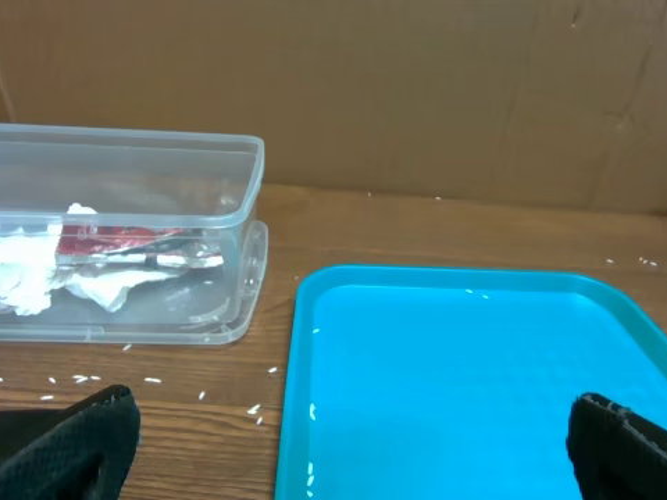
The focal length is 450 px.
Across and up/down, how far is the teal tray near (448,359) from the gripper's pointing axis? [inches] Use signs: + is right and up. [2.8, -6.0]
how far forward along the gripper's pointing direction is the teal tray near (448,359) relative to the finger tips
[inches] 8.0
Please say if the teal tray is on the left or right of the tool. right
